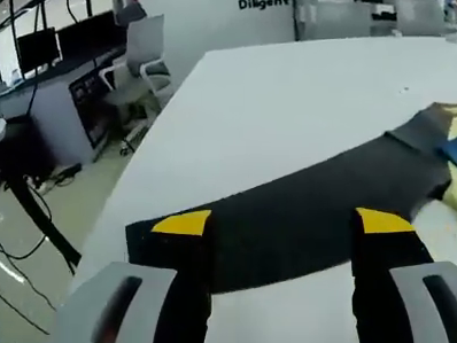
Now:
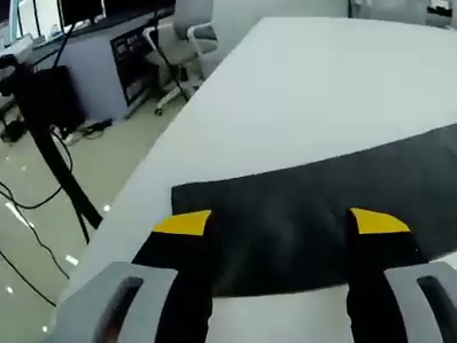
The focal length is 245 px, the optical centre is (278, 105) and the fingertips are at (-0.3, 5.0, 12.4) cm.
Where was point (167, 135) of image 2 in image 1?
[131, 167]
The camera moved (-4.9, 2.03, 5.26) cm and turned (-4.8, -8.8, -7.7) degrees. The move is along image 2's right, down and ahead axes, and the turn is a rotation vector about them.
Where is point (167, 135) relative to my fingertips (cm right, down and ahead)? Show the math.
Match in image 1: (131, 167)
Lens distortion: too large to triangulate
Estimated depth ≈ 23.0 cm
Right of the camera ≈ -11.3 cm
Down from the camera ≈ 3.2 cm
From the fingertips = (right, down, depth) − fingertips = (-11.3, 3.2, 23.0) − (-0.3, 5.0, 12.4) = (-11.0, -1.8, 10.6) cm
Between the fingers? no
